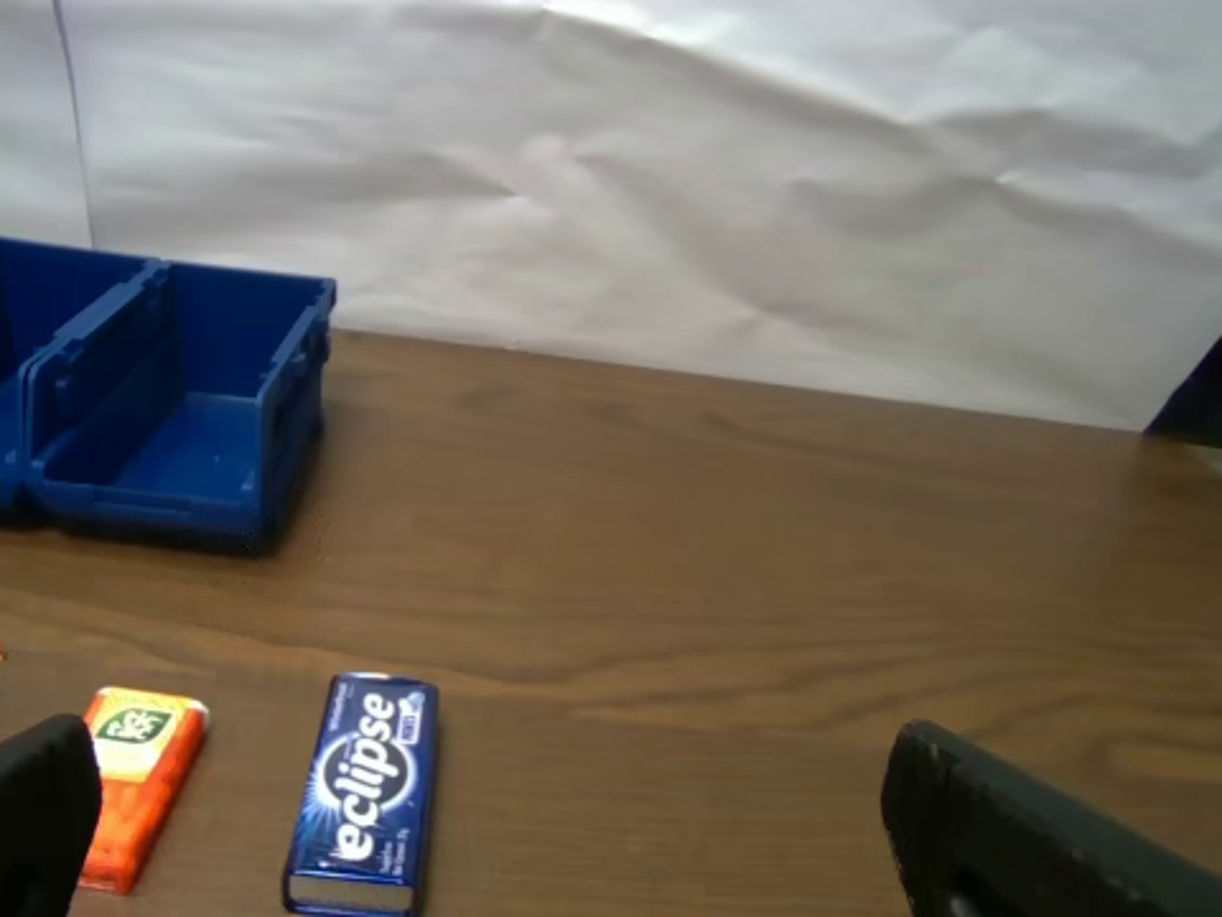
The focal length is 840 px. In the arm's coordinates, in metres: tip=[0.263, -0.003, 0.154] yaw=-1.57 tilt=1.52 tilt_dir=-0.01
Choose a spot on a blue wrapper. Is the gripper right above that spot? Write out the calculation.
Blue wrapper: at (352, 877)
Spot straight below the gripper: below the image
Gap right in the image ≈ -0.025 m
Gap up in the image ≈ 0.067 m
Image right, in the arm's axes = (cos(yaw), sin(yaw)) = (cos(-1.57), sin(-1.57)) = (0.001, -1.000)
Image up, in the arm's axes = (-sin(yaw), cos(yaw)) = (1.000, 0.001)
Move = gap right · image right + gap up · image up = -0.025 · (0.001, -1.000) + 0.067 · (1.000, 0.001) = (0.067, 0.025) m
Target = tip + move = (0.263, -0.003) + (0.067, 0.025) = (0.330, 0.022) m
Distance to move = √(0.067² + 0.025²) = 0.072 m
Lined up (within 0.02 m)? 0.072 ≥ 0.02, so no
